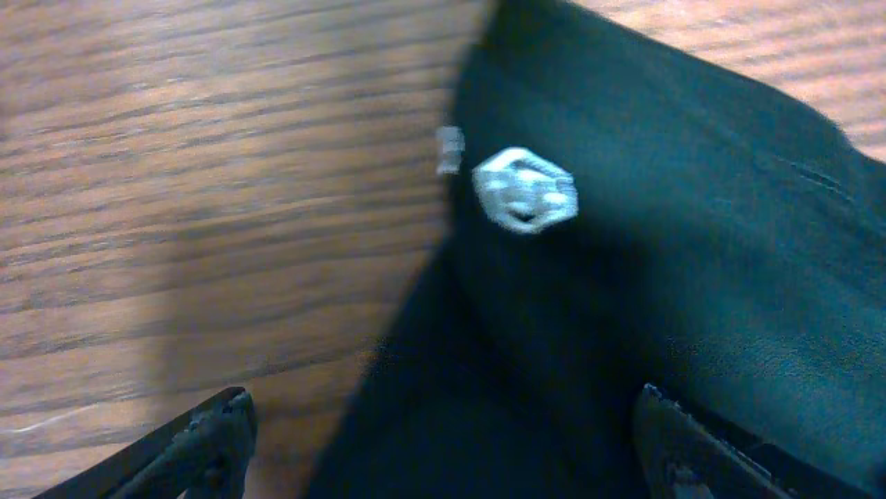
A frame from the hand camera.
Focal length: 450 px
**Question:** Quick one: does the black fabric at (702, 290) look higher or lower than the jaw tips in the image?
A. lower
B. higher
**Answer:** B

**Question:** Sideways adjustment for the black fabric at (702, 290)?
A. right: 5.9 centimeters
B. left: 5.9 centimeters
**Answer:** A

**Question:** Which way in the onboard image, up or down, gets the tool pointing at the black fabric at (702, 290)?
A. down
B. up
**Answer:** B

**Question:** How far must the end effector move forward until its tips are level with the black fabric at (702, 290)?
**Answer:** 1.6 centimeters

